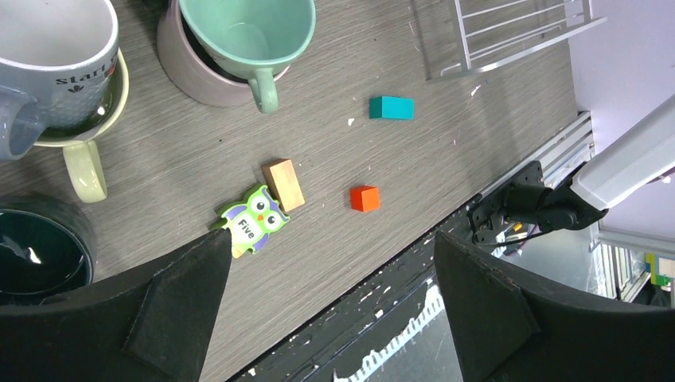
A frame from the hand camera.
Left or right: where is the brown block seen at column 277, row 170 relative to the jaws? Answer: left
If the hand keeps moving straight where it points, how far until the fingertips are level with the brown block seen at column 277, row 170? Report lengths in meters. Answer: 0.156 m
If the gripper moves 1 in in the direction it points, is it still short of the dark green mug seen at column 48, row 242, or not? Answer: yes
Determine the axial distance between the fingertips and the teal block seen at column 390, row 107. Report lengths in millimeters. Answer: 257 mm
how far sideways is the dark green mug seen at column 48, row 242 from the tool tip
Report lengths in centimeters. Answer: 22.7 cm to the left
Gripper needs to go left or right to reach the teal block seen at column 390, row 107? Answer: right
